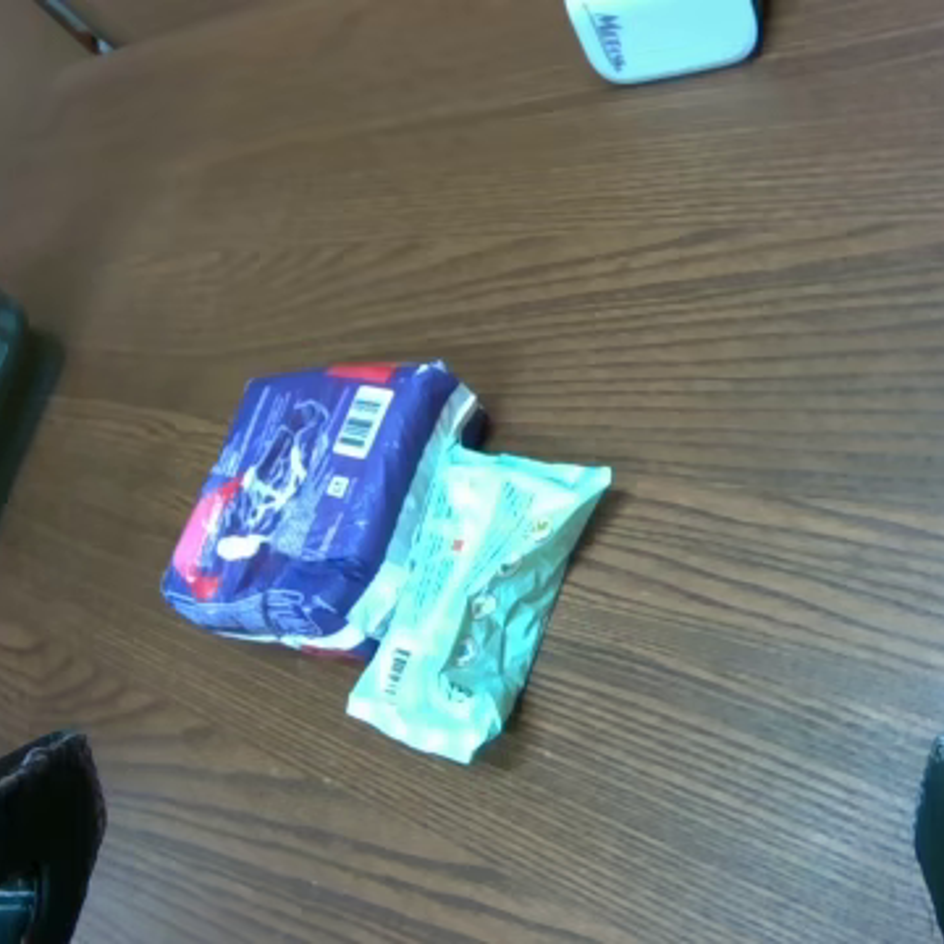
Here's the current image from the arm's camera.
Operator: The teal packet at pixel (507,510) — real length?
A. 0.025 m B. 0.042 m C. 0.072 m D. 0.122 m
Robot: D
Operator: How much jaw opening does the teal packet at pixel (507,510) require?
A. 0.036 m B. 0.059 m C. 0.097 m
Robot: B
Operator: From the camera, how far is the teal packet at pixel (507,510)?
A. 0.341 m B. 0.573 m
Robot: A
Operator: Camera distance of the purple bag at pixel (292,549)?
A. 0.646 m B. 0.358 m
Robot: B
Operator: How long would a straight line from the teal packet at pixel (507,510) to the purple bag at pixel (292,549) be?
A. 0.021 m B. 0.044 m C. 0.094 m
Robot: C
